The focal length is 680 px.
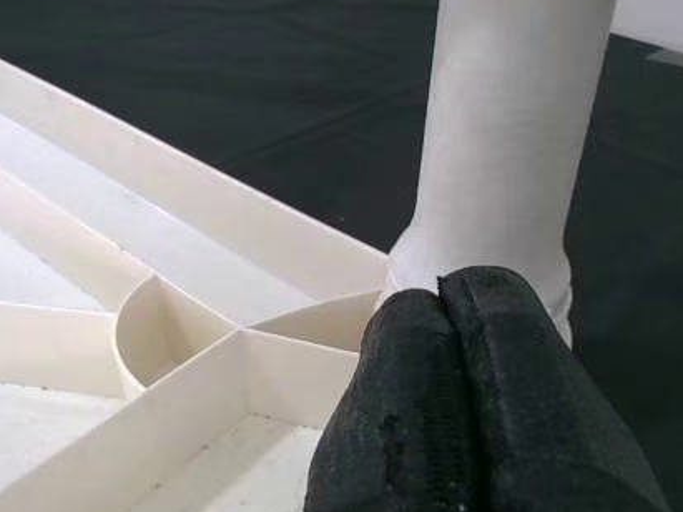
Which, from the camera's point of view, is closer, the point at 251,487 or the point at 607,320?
the point at 251,487

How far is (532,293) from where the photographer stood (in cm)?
8.4

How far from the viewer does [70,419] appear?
0.19 meters

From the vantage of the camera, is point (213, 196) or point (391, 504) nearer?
point (391, 504)

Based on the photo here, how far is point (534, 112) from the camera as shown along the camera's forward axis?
144 mm

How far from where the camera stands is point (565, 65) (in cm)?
13.9

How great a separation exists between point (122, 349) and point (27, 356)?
0.112ft

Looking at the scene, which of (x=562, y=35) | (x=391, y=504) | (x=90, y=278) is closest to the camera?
(x=391, y=504)

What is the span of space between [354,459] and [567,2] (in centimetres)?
10.6

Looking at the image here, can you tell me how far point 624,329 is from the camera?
234mm

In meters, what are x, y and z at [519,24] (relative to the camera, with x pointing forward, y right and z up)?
(0.134, 0.036, 0.047)

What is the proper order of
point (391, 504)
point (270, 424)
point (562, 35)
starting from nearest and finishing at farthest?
point (391, 504) < point (562, 35) < point (270, 424)

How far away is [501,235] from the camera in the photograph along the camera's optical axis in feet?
0.52

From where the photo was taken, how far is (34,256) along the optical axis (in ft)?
0.77

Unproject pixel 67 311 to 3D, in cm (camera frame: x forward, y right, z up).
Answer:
(19.4, -7.6, -1.5)

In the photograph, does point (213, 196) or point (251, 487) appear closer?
point (251, 487)

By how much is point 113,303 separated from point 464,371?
16.6 centimetres

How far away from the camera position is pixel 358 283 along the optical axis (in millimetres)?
206

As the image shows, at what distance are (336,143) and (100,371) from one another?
0.19 m

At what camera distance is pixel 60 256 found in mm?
230

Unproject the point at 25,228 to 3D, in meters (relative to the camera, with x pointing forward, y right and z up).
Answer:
(0.241, -0.108, 0.009)

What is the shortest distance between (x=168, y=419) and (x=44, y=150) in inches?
7.26

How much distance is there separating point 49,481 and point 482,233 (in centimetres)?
10.6
